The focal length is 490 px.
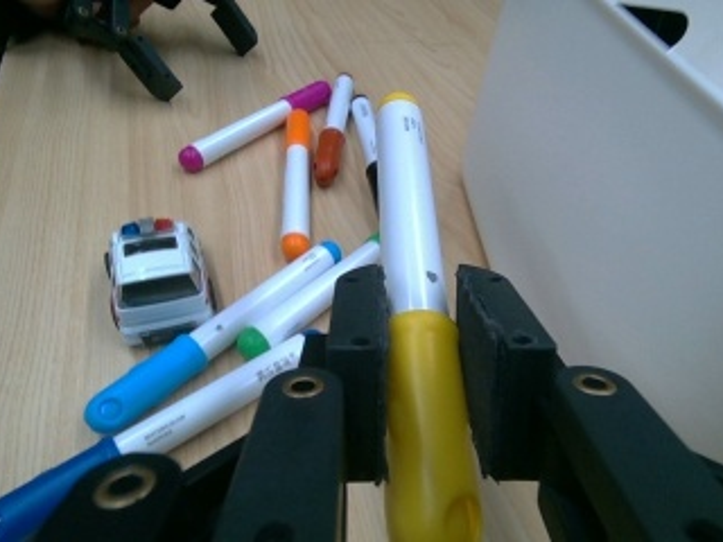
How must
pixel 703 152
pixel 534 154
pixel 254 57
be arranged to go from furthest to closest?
pixel 254 57
pixel 534 154
pixel 703 152

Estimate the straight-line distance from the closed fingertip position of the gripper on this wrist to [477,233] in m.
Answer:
0.195

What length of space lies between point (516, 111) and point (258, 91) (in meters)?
0.221

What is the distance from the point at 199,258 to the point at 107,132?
0.500ft

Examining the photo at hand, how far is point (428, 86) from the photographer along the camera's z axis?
0.415 meters

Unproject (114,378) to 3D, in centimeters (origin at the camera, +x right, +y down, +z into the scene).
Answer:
(-10.3, 4.5, 20.8)

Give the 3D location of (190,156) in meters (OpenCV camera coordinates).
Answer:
(-0.100, -0.067, 0.292)

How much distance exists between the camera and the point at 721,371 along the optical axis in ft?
0.378

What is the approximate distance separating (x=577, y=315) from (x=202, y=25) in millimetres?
414

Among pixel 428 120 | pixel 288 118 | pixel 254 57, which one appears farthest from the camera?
pixel 254 57

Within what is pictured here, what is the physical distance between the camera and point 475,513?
0.080m

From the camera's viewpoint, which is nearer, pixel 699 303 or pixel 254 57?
pixel 699 303

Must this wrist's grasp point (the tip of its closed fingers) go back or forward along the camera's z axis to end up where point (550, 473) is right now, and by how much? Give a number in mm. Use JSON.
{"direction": "back", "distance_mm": 37}

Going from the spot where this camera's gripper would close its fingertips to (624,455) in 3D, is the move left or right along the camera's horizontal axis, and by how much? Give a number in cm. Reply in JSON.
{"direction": "right", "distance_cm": 1.8}

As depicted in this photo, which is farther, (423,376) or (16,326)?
(16,326)

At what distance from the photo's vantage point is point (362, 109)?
348 millimetres

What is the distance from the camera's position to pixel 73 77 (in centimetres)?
35.7

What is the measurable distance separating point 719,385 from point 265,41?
1.408ft

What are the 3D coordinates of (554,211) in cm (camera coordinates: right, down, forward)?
(7.7, -2.4, 19.2)

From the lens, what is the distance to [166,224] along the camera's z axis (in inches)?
8.33

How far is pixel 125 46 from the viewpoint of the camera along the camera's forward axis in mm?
322

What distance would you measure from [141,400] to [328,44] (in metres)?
0.367

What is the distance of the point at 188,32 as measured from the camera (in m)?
0.427

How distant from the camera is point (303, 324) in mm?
226

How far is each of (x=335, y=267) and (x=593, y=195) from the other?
124mm

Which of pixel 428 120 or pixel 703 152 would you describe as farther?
pixel 428 120

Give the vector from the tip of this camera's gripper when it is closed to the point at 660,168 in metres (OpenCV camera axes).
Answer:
(0.069, -0.035, 0.018)
